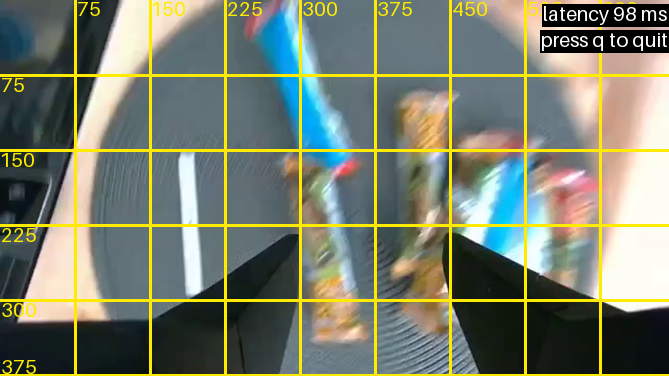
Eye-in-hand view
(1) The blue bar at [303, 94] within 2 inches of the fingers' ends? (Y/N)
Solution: N
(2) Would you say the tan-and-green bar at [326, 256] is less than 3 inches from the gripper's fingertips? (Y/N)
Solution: N
